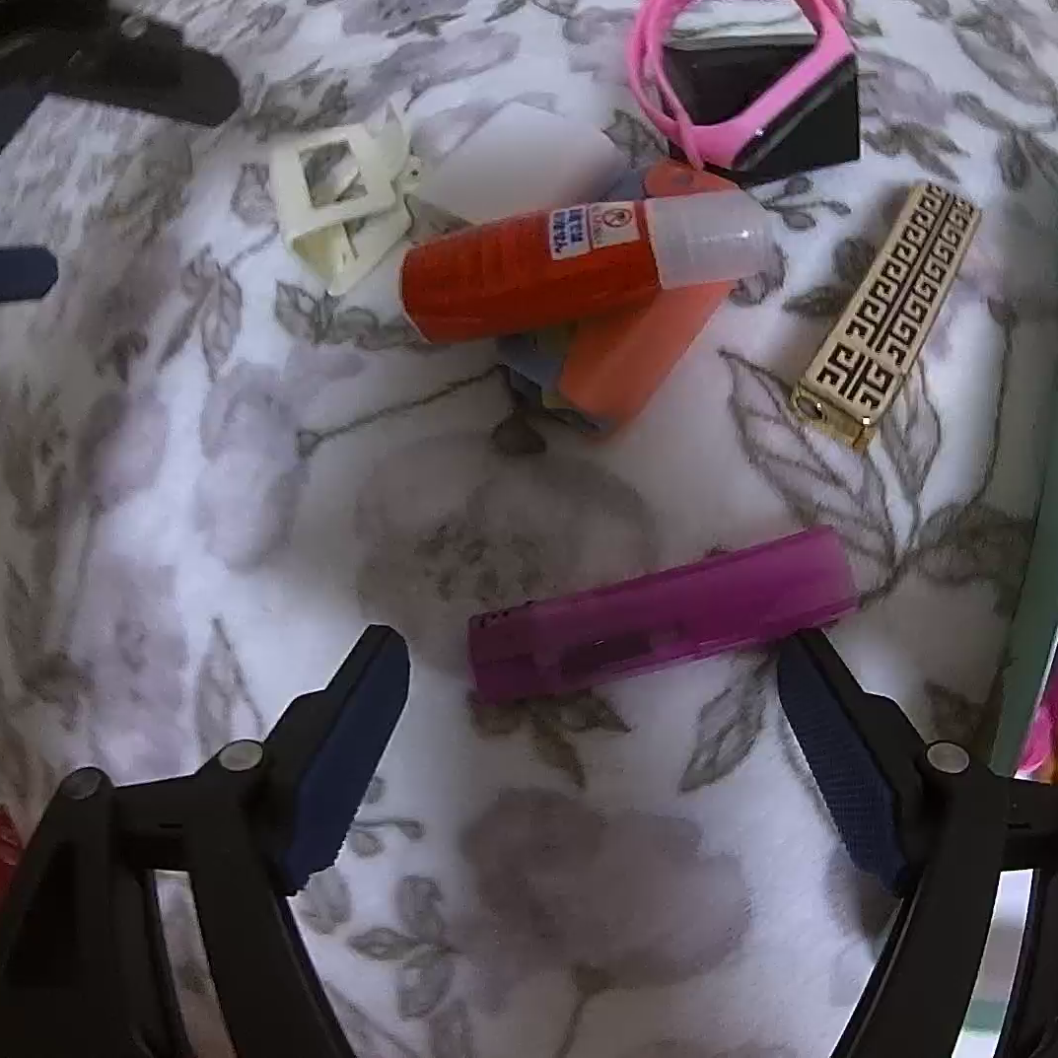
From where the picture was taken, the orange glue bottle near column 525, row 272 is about 11 cm away.
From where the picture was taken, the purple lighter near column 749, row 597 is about 12 cm away.
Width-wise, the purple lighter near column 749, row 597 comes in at 2 cm.
